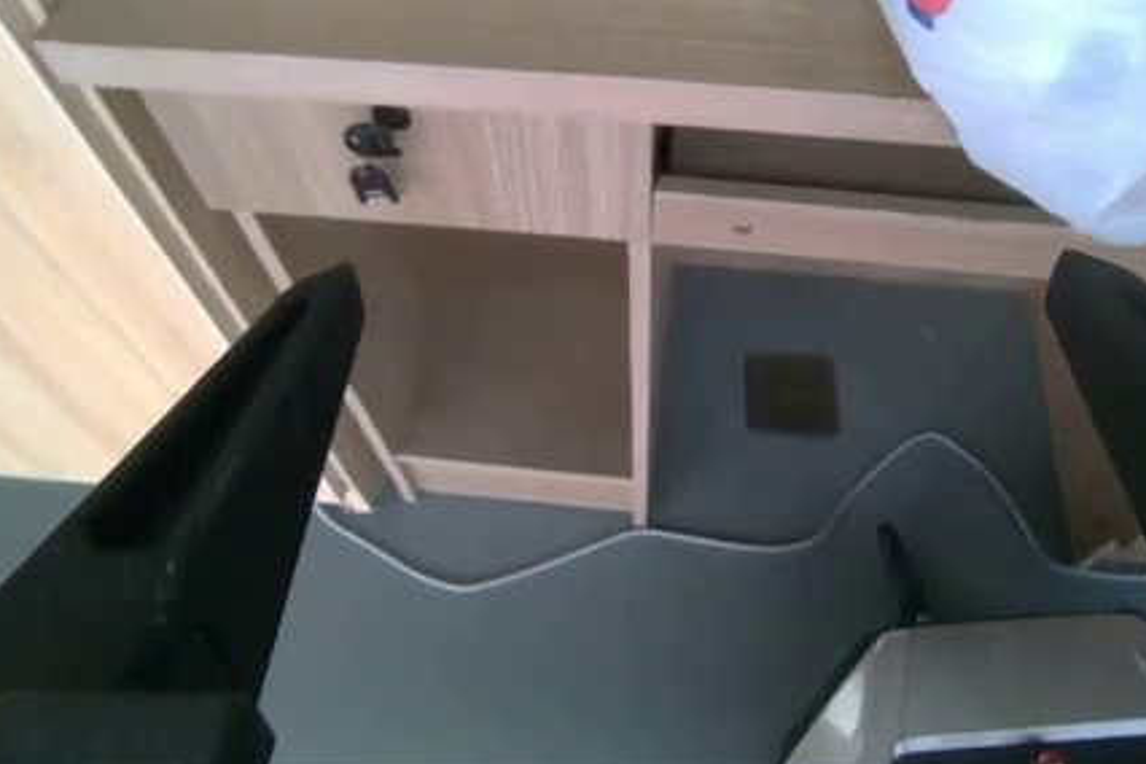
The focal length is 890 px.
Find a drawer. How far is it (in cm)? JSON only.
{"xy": [507, 173], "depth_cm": 52.1}
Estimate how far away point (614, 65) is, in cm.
43.7
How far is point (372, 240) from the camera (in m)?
0.827
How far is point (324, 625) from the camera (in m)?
0.991
